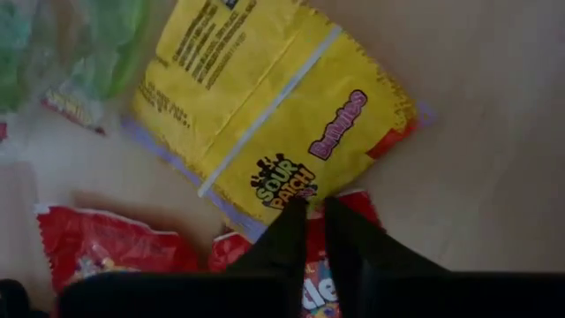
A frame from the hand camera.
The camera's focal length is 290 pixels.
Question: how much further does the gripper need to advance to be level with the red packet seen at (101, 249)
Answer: 0.011 m.

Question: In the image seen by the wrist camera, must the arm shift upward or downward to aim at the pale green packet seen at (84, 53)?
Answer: Up, in the camera frame.

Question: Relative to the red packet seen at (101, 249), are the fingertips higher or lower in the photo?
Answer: The fingertips are higher in the photo.

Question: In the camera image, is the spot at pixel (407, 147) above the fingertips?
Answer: Yes.

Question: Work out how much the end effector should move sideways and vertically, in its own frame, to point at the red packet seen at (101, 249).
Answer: Shift 0.094 m to the left and 0.026 m down.

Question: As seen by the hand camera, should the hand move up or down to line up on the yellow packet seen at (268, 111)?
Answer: The gripper should go up.

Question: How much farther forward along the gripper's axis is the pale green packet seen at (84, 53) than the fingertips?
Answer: About 0.010 m along the axis.

